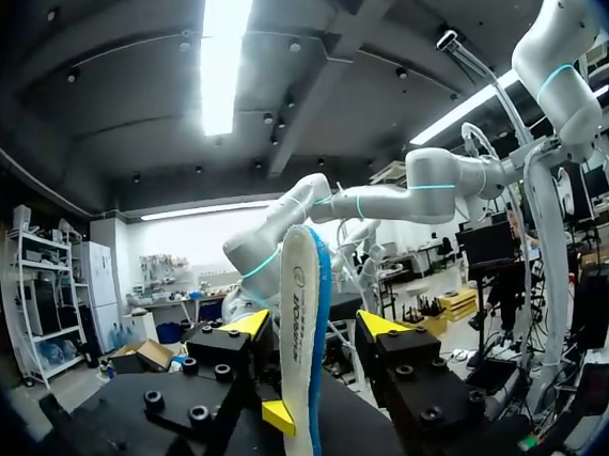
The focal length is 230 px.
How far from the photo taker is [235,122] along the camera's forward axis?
310.8 cm

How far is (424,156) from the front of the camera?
17.60 inches

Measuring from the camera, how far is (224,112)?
181.3 cm

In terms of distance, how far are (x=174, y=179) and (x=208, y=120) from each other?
9.230 feet

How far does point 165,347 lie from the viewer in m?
1.24

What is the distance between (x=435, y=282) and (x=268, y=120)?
4.55 metres

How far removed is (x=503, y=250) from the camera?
945mm

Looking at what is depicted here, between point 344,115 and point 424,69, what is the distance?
1.62 meters

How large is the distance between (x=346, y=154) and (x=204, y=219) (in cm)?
349.3

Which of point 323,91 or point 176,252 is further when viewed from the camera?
point 176,252

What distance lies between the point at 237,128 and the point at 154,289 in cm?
355.6

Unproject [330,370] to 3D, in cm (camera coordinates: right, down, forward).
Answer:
(20.7, 119.3, 161.8)

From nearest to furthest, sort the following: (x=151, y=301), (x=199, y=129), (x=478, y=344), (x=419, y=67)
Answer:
1. (x=478, y=344)
2. (x=419, y=67)
3. (x=199, y=129)
4. (x=151, y=301)

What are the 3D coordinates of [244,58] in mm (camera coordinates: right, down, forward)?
(-707, -1919, 1958)

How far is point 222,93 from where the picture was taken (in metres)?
1.57

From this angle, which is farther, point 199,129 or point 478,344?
point 199,129

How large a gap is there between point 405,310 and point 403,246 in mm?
3853

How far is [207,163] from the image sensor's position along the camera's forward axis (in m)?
4.07

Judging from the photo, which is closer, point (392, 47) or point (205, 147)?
point (392, 47)

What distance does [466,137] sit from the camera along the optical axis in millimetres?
608

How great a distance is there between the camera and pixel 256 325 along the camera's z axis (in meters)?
0.10

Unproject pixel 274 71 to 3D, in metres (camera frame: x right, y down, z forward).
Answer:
(-0.396, -1.925, 2.270)

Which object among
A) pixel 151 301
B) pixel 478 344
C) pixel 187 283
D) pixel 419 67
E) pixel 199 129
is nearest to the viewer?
pixel 478 344
